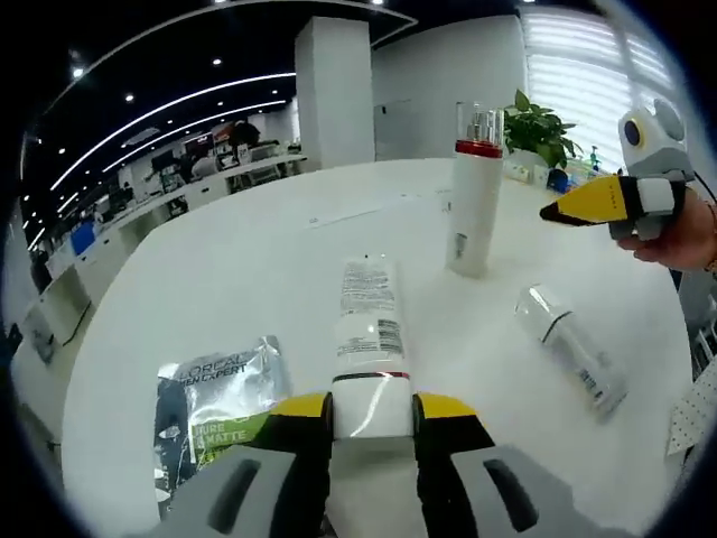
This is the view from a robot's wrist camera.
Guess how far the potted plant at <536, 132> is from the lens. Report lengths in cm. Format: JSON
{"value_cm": 56.0}
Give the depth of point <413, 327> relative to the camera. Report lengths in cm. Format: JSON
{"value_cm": 17.6}
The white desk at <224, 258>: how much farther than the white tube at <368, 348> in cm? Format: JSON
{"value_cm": 17.5}
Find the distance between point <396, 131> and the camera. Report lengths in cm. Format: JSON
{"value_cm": 274.0}
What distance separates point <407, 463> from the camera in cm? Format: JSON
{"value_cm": 9.6}
